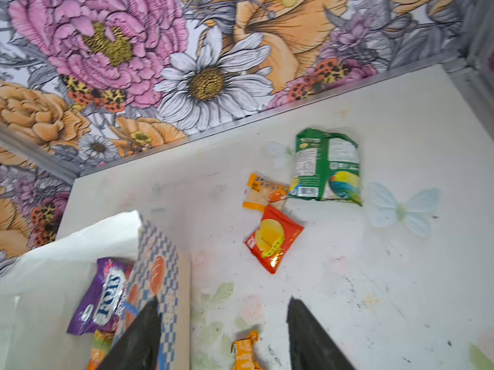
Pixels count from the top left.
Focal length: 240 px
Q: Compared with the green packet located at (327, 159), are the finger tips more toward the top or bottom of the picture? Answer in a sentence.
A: The finger tips are closer to the bottom edge than the green packet located at (327, 159).
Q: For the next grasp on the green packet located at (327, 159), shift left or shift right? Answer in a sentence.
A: The lateral correction needed for the green packet located at (327, 159) is to the right.
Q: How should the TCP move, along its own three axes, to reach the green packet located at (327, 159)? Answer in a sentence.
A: The TCP reaches the green packet located at (327, 159) after a tool-frame translation of 21.2 centimeters right, 9.5 centimeters down and 37.2 centimeters forward.
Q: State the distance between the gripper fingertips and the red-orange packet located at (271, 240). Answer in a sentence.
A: The red-orange packet located at (271, 240) is located 38.5 centimeters from the end effector's fingertips.
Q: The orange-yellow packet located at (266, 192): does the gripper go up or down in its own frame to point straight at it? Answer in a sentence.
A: To aim directly at the orange-yellow packet located at (266, 192), the end effector must shift, in its own frame, down.
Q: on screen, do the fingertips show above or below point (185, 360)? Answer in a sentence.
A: The fingertips appear above point (185, 360) in the picture.
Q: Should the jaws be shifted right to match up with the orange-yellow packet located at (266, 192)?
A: yes
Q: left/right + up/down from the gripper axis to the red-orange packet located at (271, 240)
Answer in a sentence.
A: Aligning the claw with the red-orange packet located at (271, 240) in the end effector's frame takes 9.7 centimeters right and 22.3 centimeters down.
